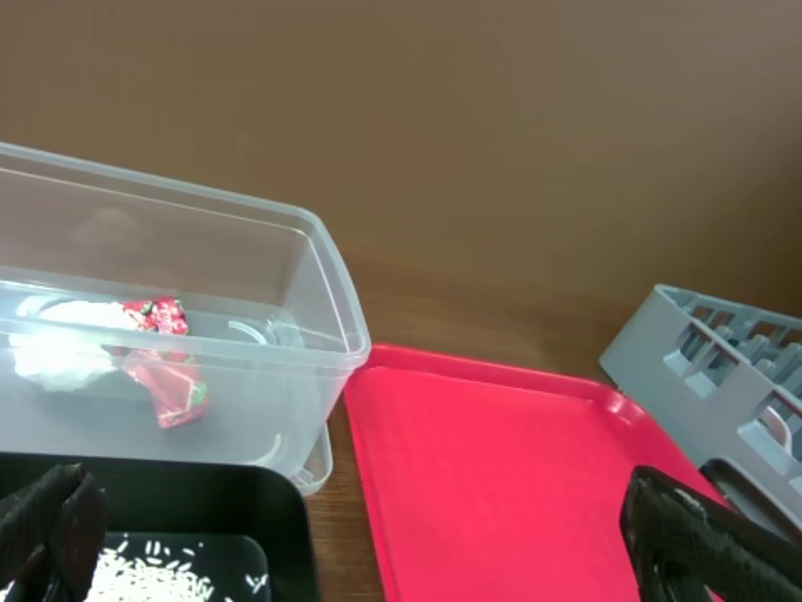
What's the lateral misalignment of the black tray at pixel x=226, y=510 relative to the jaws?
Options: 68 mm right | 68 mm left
68 mm left

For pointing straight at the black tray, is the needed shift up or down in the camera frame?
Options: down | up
down

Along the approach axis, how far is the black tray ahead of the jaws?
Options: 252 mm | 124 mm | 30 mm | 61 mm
124 mm

